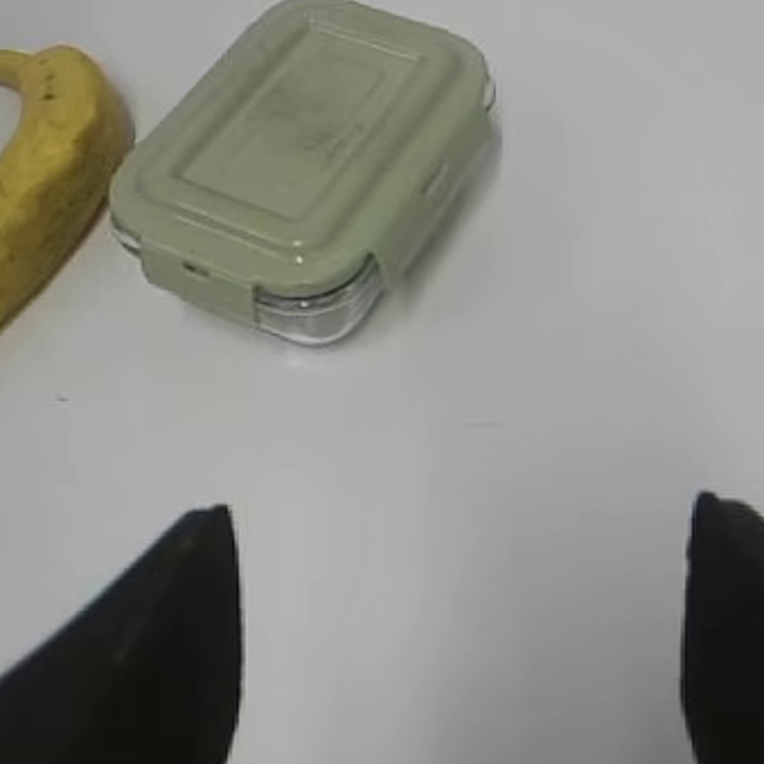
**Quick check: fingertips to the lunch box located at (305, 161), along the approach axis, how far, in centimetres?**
Approx. 29.3 centimetres.

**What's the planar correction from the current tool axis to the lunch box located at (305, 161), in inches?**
It's 2.0 inches left and 1.1 inches down in the gripper's frame.

